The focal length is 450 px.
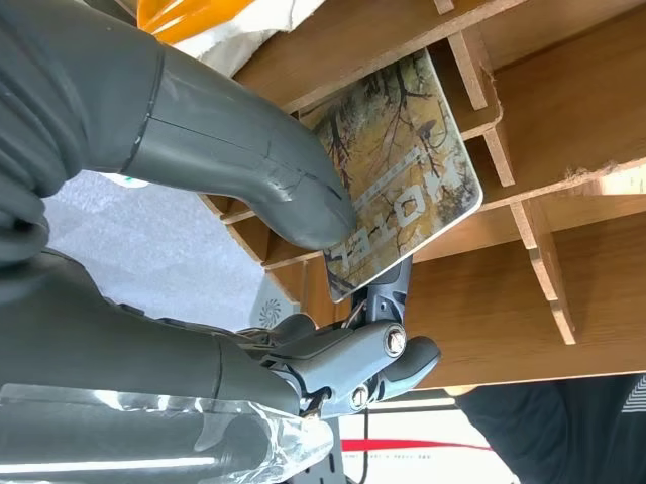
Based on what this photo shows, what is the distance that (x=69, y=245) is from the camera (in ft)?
8.09

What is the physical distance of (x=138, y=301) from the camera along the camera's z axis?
10.985 ft

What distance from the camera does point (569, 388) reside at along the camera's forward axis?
0.72 meters

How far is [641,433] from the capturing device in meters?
0.69

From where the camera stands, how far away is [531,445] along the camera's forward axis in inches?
26.24
